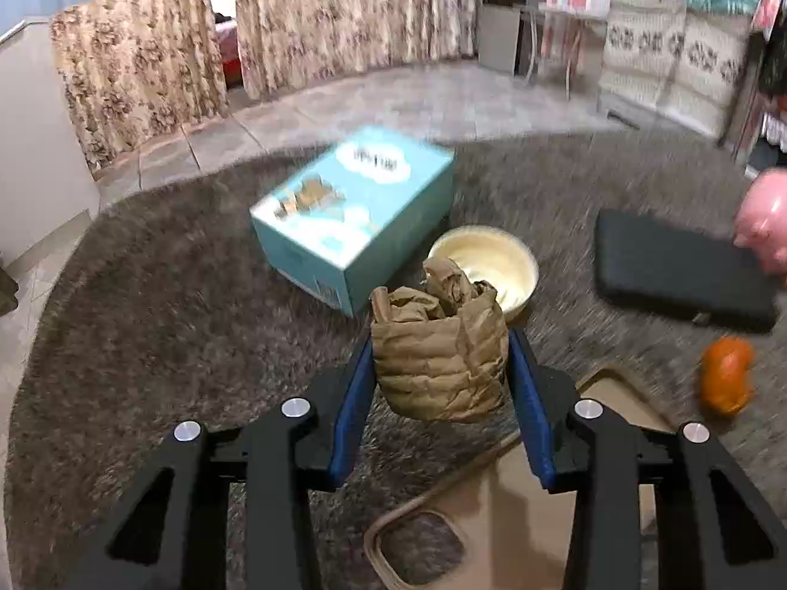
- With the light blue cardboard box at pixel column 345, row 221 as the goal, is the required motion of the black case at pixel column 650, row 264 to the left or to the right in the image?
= left
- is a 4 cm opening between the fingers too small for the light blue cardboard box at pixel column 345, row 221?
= Yes
